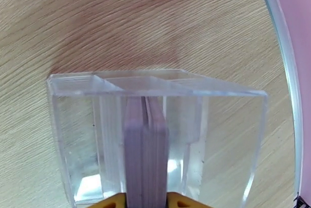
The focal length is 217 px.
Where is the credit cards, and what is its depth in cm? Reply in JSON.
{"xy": [145, 149], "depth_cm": 6.9}
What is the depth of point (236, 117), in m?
0.173
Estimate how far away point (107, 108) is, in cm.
14.7
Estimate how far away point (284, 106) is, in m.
0.186
